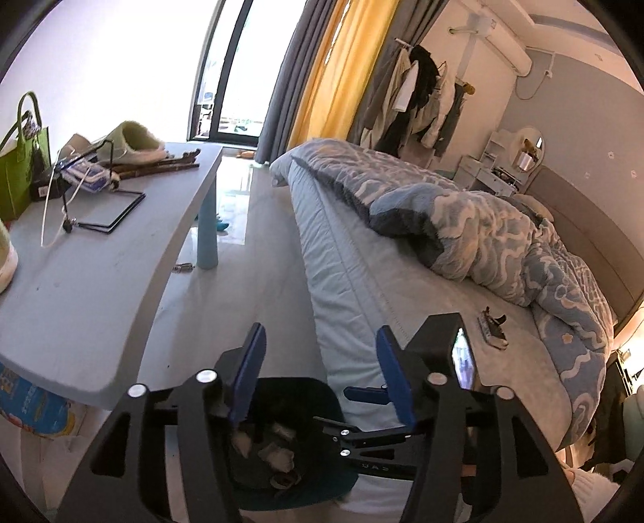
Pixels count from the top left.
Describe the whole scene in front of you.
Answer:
You are in a bedroom with an unmade bed on the right, covered by a rumpled grey-blue patterned comforter, and a pale table on the left with shoes and other items on it. Between them is a shiny floor with a dark bin that has some rubbish in it. In the background are a large window, grey and yellow curtains, hanging clothes and a wall-mounted air conditioner.
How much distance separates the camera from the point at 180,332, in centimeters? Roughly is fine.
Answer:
65 centimeters
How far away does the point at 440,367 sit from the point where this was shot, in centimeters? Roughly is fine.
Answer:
12 centimeters
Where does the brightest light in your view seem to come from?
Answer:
The window at the back
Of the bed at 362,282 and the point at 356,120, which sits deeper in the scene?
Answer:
The point at 356,120
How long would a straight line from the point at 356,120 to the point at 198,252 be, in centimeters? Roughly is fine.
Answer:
158 centimeters
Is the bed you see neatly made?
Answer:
No, the comforter is rumpled.
